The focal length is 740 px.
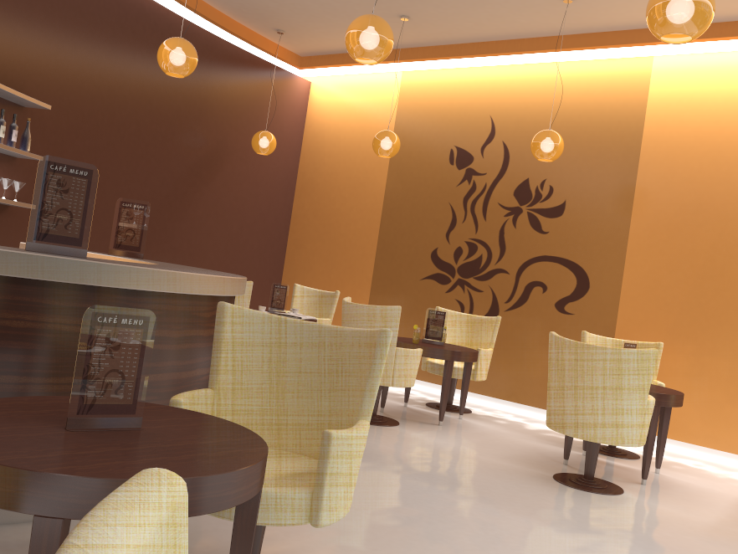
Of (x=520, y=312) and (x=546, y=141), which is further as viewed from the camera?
(x=520, y=312)

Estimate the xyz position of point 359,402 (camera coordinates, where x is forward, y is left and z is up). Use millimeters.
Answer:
(2773, 36, -466)

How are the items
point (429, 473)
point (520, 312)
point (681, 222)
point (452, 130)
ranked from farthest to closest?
1. point (452, 130)
2. point (520, 312)
3. point (681, 222)
4. point (429, 473)

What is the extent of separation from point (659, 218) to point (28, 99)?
19.4ft

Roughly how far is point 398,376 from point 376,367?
11.2ft

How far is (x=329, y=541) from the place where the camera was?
11.0 ft

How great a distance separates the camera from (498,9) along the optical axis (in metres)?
7.25

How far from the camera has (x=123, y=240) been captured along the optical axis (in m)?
5.28

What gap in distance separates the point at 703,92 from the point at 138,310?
6.78m

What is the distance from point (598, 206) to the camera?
7760mm

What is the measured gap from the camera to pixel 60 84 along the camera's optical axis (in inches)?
267

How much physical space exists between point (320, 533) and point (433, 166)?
244 inches

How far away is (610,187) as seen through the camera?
7.71m

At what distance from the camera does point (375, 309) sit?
6.05 m

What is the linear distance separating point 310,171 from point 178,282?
690cm

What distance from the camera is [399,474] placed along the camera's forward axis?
473 centimetres

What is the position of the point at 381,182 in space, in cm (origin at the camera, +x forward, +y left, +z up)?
(941, -16, 120)

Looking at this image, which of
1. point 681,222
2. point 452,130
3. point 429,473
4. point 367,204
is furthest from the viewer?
point 367,204

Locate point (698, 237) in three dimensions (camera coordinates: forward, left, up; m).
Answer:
(7.17, -3.17, 0.38)

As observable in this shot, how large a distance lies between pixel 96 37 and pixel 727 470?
7054mm

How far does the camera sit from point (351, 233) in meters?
9.62

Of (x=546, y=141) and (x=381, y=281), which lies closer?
(x=546, y=141)

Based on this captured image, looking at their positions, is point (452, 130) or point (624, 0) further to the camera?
point (452, 130)
